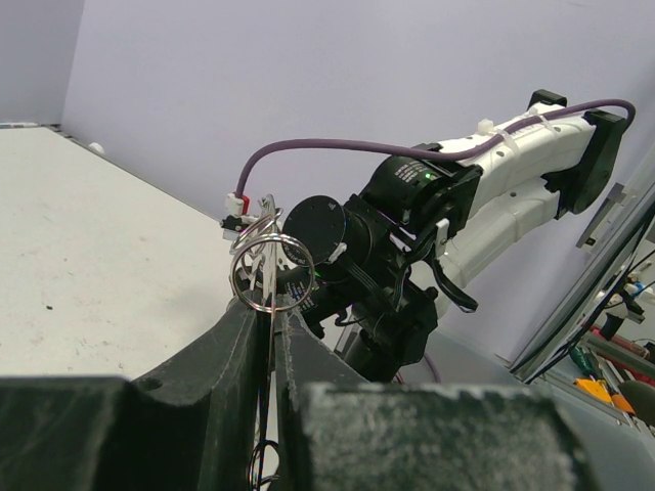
Relative to the camera, the surface at <326, 234> sits at a depth of 0.321 meters.
A string stretched from the surface at <326, 234> to the surface at <25, 32> would measure 0.769 meters.
Taking depth into account, the surface at <345, 68> and the surface at <400, 71> are 0.091 meters apart.
The surface at <512, 240> sits 0.510 meters from the camera.
Between the surface at <25, 32> and the surface at <361, 307>, the greater distance from the camera belongs to the surface at <25, 32>.
Seen from the camera, the surface at <345, 68> lies at a depth of 0.748 meters.
